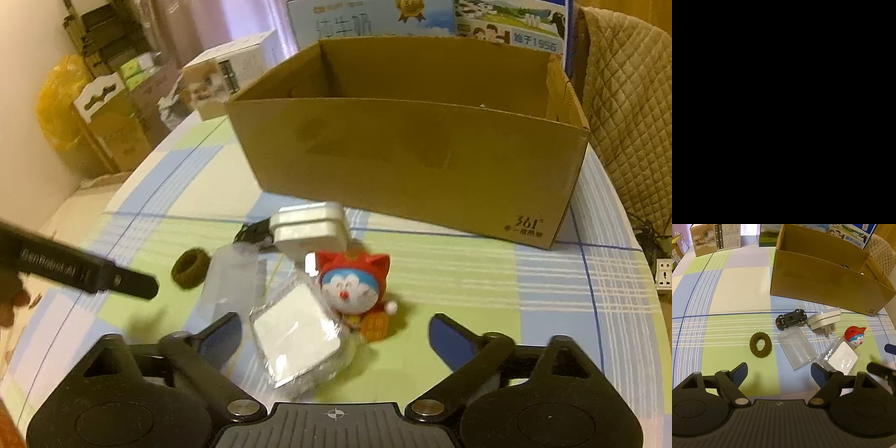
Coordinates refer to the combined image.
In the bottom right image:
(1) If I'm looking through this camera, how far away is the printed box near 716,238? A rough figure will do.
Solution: 31 centimeters
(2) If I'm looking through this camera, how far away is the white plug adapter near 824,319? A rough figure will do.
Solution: 24 centimeters
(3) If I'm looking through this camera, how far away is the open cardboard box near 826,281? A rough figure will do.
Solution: 25 centimeters
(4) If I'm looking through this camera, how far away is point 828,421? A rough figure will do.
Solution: 5 centimeters
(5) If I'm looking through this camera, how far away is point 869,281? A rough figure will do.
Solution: 22 centimeters
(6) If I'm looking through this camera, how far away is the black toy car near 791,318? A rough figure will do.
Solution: 27 centimeters
